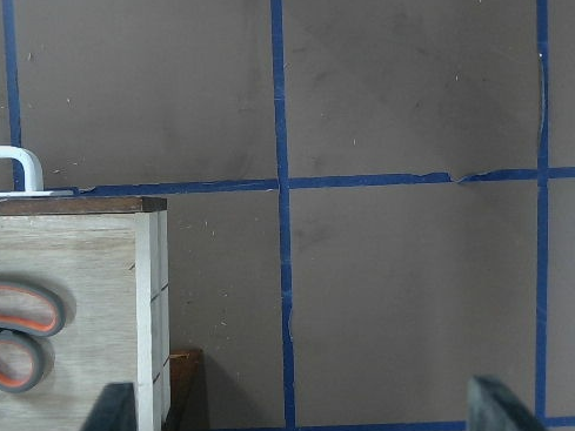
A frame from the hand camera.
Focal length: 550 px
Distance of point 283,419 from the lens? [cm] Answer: 53cm.
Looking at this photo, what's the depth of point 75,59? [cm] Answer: 48cm.
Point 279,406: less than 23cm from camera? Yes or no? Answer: No.
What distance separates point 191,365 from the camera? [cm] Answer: 49cm.
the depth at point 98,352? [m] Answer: 0.39m.
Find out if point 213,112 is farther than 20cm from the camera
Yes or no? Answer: Yes.
